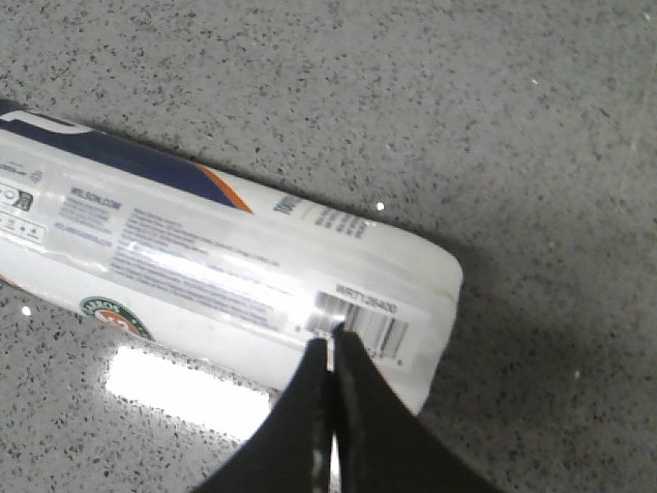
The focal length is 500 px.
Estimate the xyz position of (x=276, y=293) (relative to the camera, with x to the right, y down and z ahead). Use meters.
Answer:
(-0.017, 0.015, 0.162)

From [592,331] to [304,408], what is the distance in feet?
0.591

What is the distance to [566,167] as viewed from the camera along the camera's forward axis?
0.771 feet

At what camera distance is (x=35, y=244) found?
6.87 inches

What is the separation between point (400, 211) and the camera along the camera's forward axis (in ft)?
0.774

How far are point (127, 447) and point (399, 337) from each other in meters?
0.141

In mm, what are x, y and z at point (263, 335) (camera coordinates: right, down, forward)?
(-21, 28, 164)

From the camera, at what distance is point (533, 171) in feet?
0.773

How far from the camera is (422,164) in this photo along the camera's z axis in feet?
0.788

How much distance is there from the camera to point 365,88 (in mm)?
251

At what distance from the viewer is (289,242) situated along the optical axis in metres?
0.169

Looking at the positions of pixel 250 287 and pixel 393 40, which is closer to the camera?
pixel 250 287

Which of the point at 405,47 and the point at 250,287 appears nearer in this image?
the point at 250,287

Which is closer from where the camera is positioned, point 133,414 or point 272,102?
point 133,414

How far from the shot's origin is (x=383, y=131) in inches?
9.64

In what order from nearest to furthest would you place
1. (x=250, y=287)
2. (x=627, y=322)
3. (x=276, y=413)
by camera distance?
(x=276, y=413) < (x=250, y=287) < (x=627, y=322)

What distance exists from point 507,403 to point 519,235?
0.073 metres

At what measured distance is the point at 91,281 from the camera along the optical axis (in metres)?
0.173

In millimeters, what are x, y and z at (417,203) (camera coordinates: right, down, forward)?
(42, -20, 236)

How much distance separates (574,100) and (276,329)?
0.182m

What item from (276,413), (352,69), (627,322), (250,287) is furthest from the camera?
(352,69)

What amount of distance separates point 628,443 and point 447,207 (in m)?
0.122

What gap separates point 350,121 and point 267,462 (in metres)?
0.200
